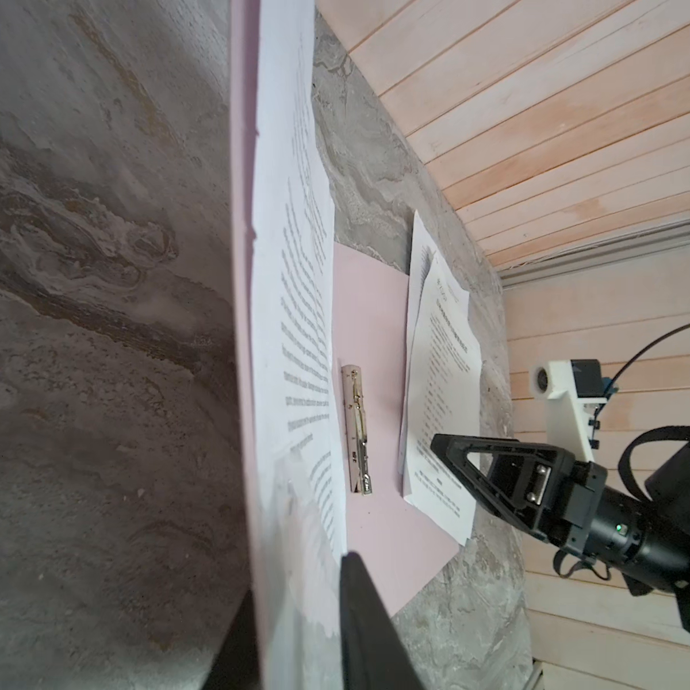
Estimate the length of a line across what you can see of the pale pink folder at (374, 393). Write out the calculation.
Actual size ≈ 31.7 cm
Edges: (347, 247), (412, 596)
Size in pixels = sqrt((412 - 347)^2 + (596 - 247)^2) = 355 px
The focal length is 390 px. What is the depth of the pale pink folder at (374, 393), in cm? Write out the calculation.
Distance = focal length * actual size / size in pixels = 390 * 31.7 / 355 = 34.8 cm
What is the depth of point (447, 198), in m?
0.672
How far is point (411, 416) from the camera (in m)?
0.415
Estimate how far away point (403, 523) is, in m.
0.374
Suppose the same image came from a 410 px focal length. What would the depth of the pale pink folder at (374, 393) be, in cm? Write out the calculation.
Distance = focal length * actual size / size in pixels = 410 * 31.7 / 355 = 36.6 cm
